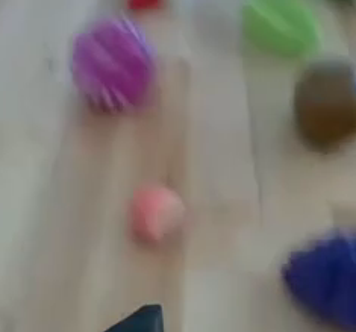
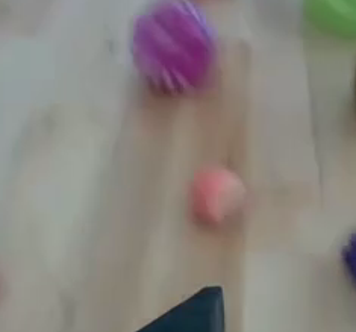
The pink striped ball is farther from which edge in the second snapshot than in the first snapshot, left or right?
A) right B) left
B
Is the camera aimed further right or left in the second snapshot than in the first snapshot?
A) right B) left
B
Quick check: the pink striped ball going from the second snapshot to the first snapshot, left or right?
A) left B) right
A
